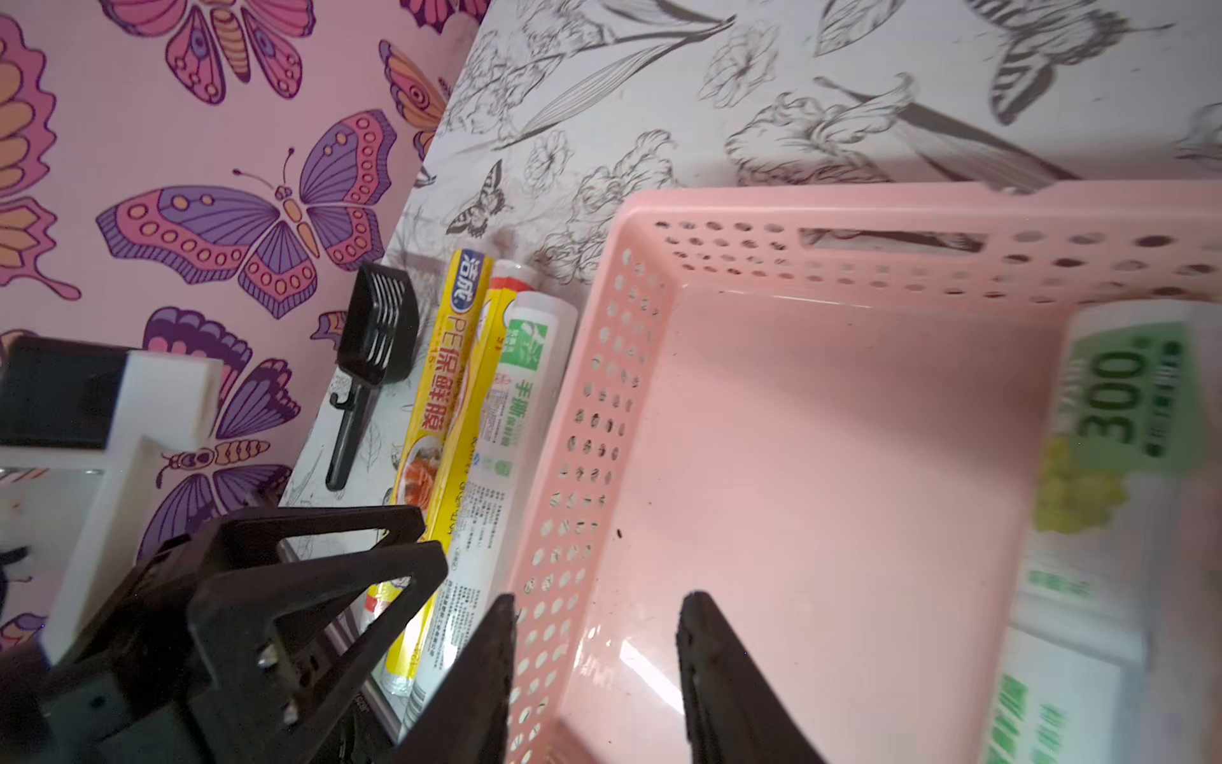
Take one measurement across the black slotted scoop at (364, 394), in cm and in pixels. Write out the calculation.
Physical size ≈ 21.6 cm
Opposite edges: (342, 488), (396, 269)
Apparent size = √((396 − 342)² + (488 − 269)²) = 226 px
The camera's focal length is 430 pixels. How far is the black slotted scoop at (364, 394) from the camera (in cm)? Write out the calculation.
Depth = focal length × physical size ÷ apparent size = 430 × 21.6 ÷ 226 = 41.1 cm
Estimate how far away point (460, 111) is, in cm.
49.7
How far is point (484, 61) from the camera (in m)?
0.50
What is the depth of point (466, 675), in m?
0.07
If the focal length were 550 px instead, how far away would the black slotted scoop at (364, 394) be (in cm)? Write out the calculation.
Depth = focal length × physical size ÷ apparent size = 550 × 21.6 ÷ 226 = 52.6 cm
